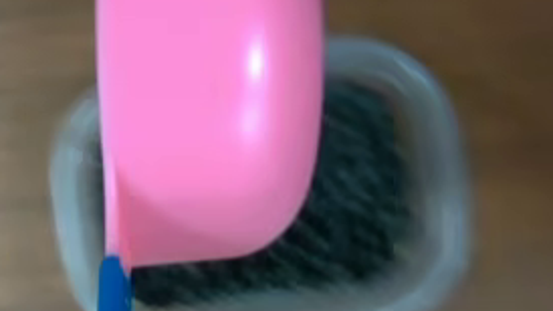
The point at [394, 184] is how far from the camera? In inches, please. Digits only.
12.1
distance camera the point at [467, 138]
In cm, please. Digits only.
35.7
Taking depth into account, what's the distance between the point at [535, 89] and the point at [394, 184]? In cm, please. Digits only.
10.2
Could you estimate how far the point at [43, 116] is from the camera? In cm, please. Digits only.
33.6
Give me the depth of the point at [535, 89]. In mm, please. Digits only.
362
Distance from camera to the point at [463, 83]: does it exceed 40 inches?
no
